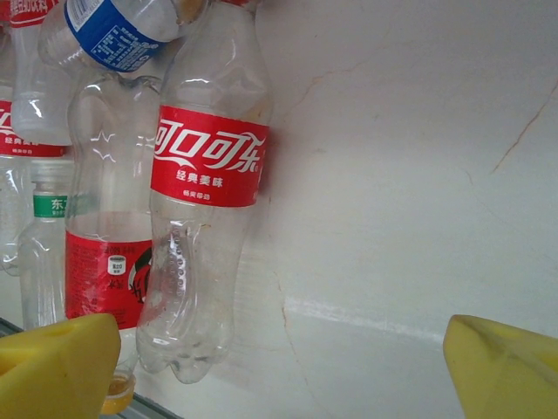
am i left of the white bottle at pixel [115, 35]
Reply YES or NO.
NO

By how much should the gripper move forward to bring its tips level with the white bottle at pixel [115, 35] (millimetres)? No need to be exact.
about 164 mm

Teleop question: on the wrist feed, do I drive up or down to aim at the white bottle at pixel [115, 35]?
up

